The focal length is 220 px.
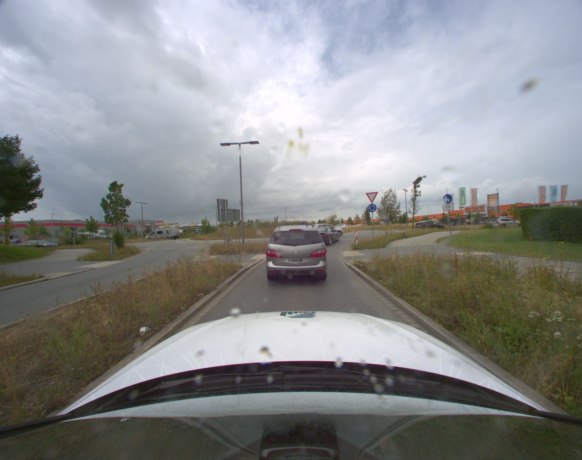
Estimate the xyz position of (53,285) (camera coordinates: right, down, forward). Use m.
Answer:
(-8.10, 1.87, 7.29)

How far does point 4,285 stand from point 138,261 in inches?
194

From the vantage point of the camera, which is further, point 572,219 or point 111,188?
point 111,188

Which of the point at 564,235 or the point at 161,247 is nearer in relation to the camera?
the point at 564,235

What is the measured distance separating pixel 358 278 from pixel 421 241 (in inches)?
418

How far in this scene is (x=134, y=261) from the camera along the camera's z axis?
1249 cm

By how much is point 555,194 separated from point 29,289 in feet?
292

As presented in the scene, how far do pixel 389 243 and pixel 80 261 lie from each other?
19.1 m

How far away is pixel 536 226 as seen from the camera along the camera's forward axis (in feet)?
36.2

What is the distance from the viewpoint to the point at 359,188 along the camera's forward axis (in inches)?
600

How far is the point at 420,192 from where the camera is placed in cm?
2282

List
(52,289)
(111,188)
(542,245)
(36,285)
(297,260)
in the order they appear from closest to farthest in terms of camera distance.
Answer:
(297,260), (52,289), (36,285), (542,245), (111,188)

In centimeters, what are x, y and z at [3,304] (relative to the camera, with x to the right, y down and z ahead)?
(-713, 182, 533)

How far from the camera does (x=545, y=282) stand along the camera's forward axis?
369 centimetres

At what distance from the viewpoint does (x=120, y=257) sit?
13913 millimetres

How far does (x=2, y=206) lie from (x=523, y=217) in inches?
1142

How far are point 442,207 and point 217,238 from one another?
77.1 feet

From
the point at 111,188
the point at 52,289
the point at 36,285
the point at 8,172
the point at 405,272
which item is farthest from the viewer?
the point at 111,188

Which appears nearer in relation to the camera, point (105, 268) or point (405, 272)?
point (405, 272)

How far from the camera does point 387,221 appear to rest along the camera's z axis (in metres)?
60.0

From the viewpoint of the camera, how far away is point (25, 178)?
13.6 metres

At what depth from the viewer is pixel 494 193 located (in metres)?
47.9

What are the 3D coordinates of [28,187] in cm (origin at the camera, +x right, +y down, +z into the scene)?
(-1709, -258, 1395)
